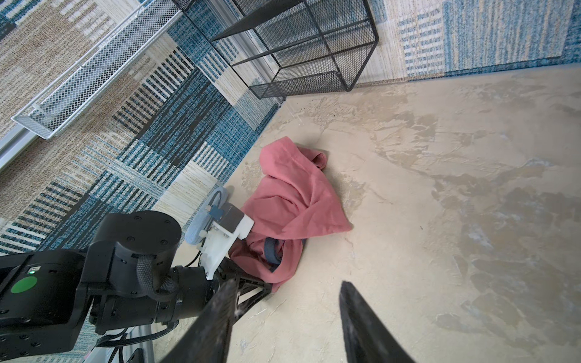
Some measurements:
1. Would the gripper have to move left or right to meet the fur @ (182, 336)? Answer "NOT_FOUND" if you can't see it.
NOT_FOUND
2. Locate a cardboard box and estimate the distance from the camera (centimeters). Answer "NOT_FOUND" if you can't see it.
NOT_FOUND
